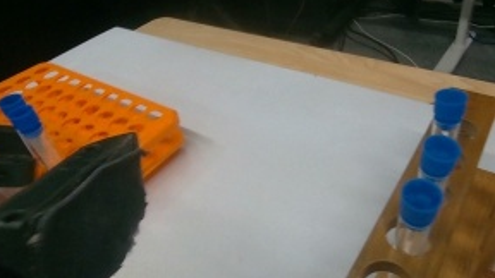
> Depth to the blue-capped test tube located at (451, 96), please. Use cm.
About 19.8 cm.
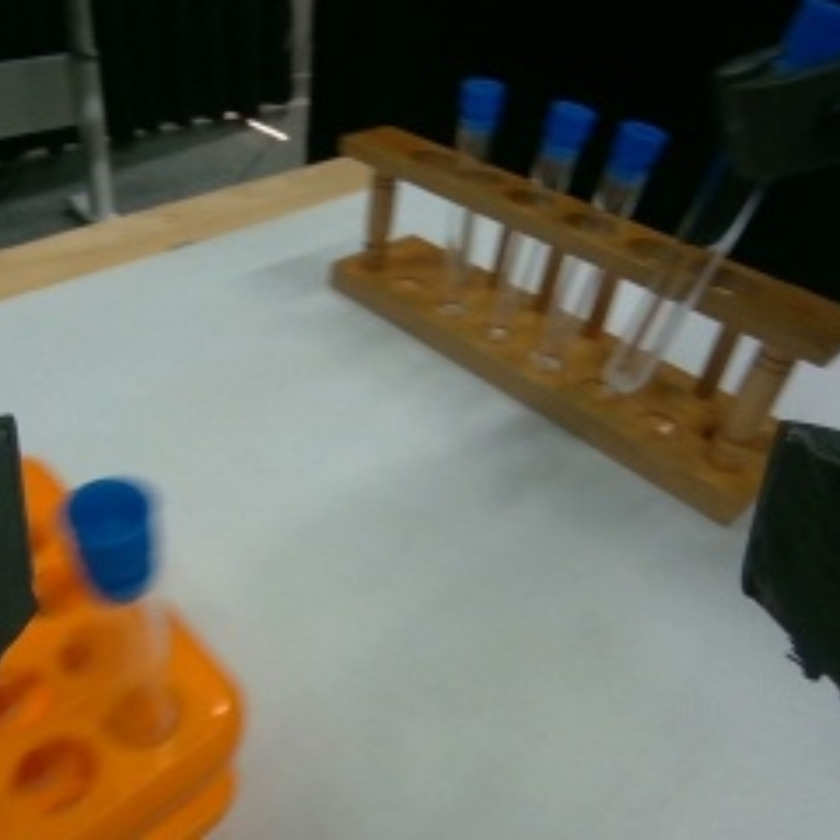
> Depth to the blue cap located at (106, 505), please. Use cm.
About 13.2 cm.
